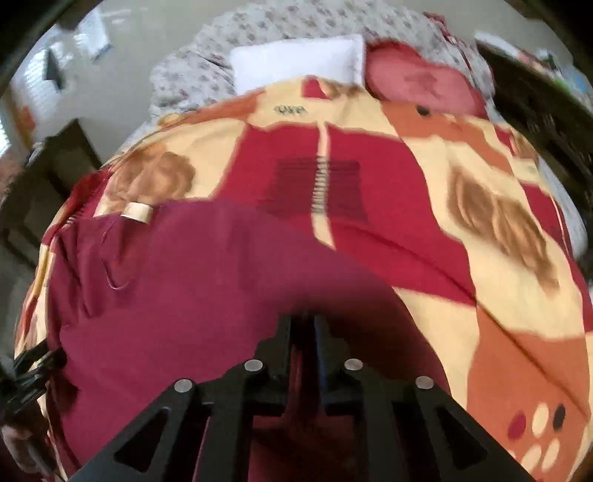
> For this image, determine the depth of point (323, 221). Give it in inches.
7.1
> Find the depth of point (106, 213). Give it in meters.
0.253
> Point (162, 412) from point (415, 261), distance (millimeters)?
172
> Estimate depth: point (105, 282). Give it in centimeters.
18.2
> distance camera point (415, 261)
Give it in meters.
0.155
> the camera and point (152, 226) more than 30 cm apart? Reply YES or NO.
NO
